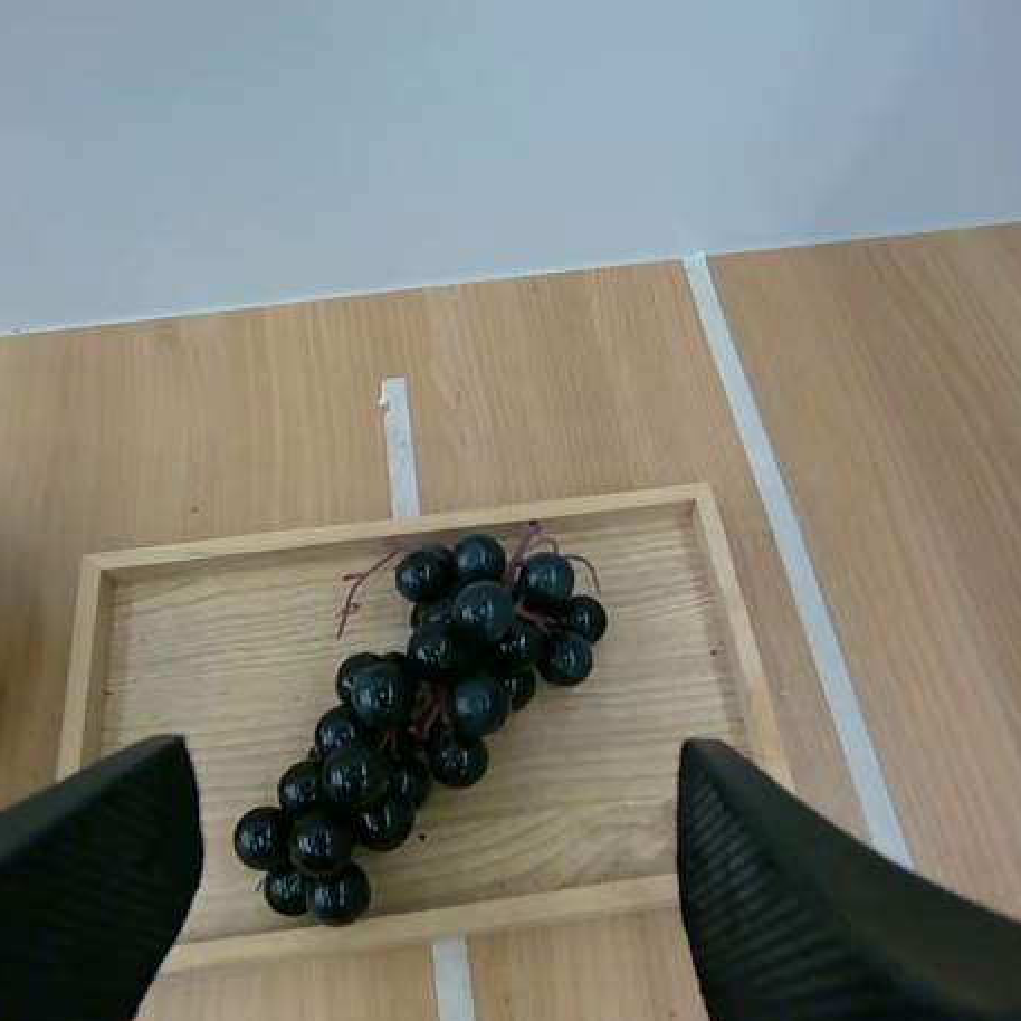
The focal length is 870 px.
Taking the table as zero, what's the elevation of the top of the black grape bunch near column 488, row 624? 0.068m.
